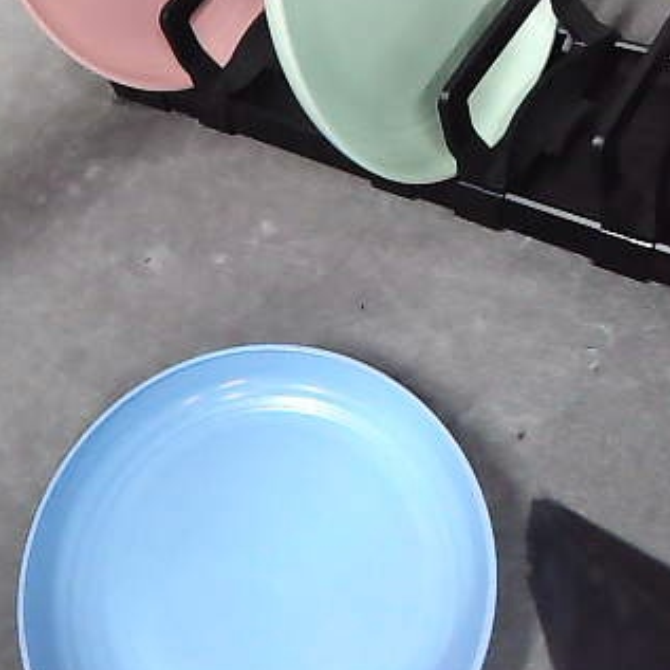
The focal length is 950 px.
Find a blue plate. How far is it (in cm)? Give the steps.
Location: (258, 588)
Edges: (22, 581), (495, 581)
Size in the image = 495 − 22 = 473 px
Real size ≈ 19.5 cm
Depth = focal length × real size / size in the image = 950 × 19.5 / 473 = 39.2 cm
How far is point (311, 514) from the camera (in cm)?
40.5
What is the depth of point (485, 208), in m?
0.451
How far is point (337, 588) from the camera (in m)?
0.385
